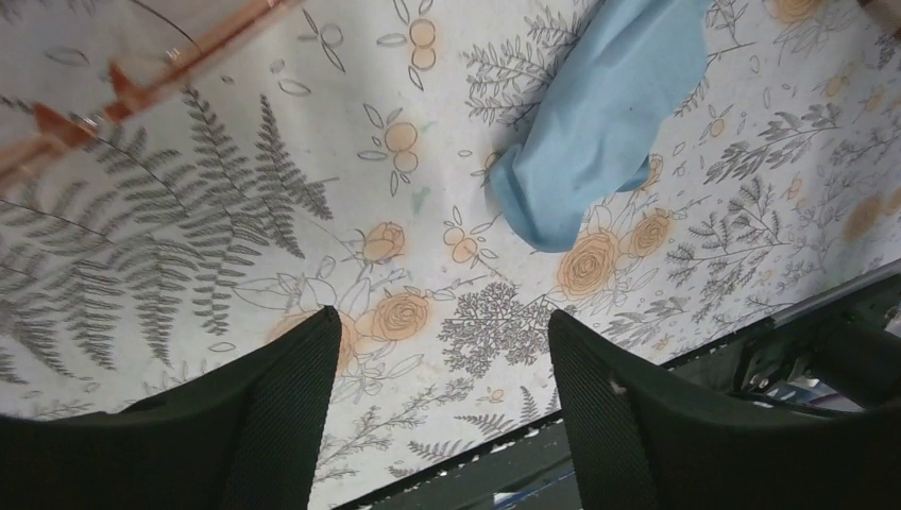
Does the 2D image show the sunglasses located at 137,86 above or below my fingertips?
Above.

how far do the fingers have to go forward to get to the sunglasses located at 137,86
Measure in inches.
About 1.7 in.

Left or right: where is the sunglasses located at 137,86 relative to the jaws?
Left.

